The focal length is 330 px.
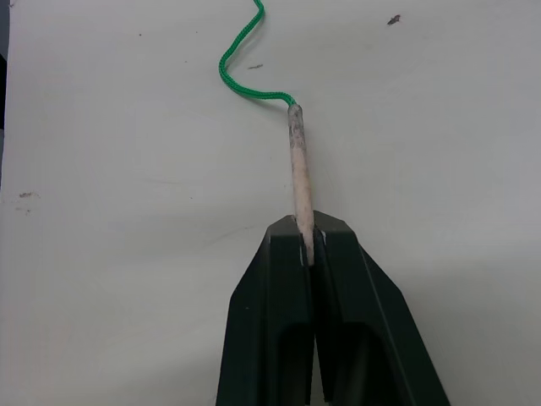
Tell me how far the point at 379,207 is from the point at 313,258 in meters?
0.04

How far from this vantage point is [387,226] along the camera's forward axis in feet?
0.33

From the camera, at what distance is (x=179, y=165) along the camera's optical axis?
115 millimetres

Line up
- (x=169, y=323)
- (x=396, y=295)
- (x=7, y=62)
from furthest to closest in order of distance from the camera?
(x=7, y=62) → (x=169, y=323) → (x=396, y=295)

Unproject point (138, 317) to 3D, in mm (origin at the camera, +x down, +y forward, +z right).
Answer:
(34, 95, -38)

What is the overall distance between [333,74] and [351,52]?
14 millimetres

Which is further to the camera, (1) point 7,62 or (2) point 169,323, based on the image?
(1) point 7,62

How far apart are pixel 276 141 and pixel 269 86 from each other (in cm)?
2.6

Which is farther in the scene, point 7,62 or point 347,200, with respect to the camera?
point 7,62

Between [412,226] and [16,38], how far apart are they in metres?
0.19

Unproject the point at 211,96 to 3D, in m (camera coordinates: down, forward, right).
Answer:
(-0.040, 0.127, -0.023)

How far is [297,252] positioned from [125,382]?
6.2 cm

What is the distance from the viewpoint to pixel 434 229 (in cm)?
10.0

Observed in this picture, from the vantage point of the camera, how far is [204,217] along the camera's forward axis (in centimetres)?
10.6

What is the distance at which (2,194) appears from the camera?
0.382 feet

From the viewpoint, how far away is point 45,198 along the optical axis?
11.5 centimetres

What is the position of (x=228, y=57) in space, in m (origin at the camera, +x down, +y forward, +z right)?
(-0.058, 0.135, -0.017)

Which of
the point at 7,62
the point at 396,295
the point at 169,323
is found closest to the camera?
the point at 396,295

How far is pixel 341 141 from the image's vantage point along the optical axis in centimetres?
11.3

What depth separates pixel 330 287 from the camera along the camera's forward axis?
0.07m

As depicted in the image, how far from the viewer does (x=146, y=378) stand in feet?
0.29

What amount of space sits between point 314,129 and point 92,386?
10.2 cm
